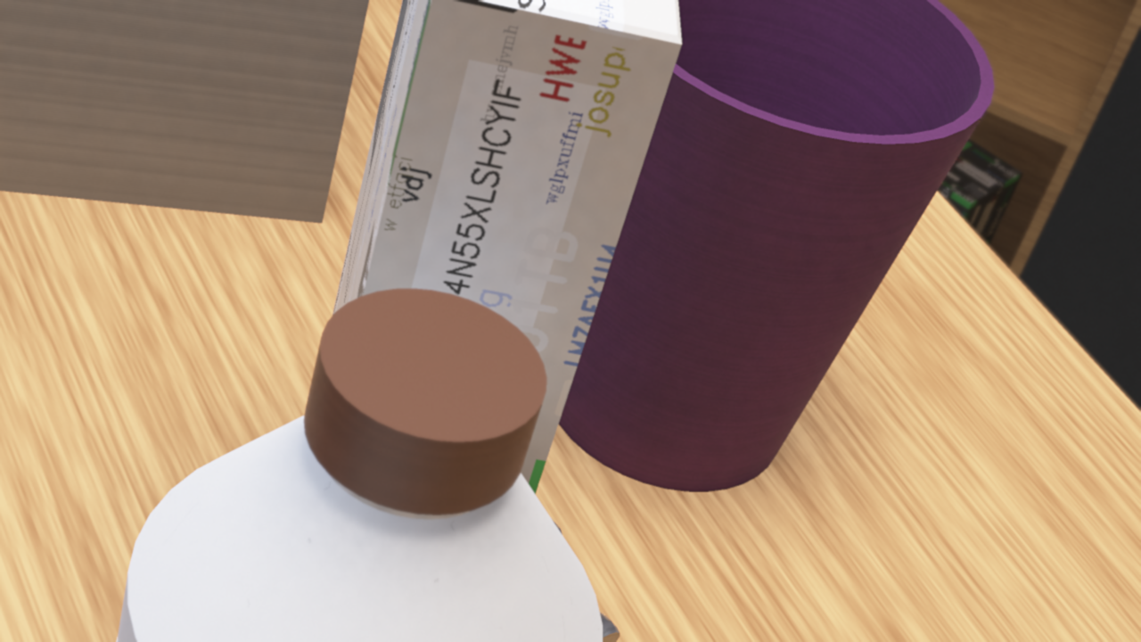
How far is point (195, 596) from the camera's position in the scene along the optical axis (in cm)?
27.1

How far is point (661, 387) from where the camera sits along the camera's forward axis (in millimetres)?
460

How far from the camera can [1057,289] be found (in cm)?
191.6

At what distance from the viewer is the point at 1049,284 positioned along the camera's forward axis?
191.9 centimetres

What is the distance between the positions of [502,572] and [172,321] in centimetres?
23.4

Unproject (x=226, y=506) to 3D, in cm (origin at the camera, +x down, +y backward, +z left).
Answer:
(2.5, -27.5, 4.7)

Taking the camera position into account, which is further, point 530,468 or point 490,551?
point 530,468

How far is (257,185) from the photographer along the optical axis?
51.9 centimetres

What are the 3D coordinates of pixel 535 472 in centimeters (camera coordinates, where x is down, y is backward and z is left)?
(2.5, -33.5, 0.6)

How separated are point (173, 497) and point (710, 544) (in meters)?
0.203

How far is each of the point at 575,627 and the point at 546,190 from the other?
0.064 metres

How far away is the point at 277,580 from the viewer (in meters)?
0.265

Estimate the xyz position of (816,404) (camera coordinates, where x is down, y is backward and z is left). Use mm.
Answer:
(21, -522, -64)

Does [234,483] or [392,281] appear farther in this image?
[392,281]

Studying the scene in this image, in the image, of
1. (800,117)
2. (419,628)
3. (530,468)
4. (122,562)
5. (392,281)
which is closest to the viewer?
(419,628)

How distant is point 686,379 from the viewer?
0.456 m

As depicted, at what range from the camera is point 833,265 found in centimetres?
43.3

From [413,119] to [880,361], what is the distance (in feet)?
0.904

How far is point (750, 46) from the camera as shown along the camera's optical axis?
0.485 metres

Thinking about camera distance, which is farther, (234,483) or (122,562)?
(122,562)

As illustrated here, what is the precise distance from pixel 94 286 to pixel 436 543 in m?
0.248

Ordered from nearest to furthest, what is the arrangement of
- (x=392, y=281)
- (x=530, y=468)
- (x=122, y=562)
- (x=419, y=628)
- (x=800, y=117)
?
(x=419, y=628), (x=392, y=281), (x=530, y=468), (x=122, y=562), (x=800, y=117)
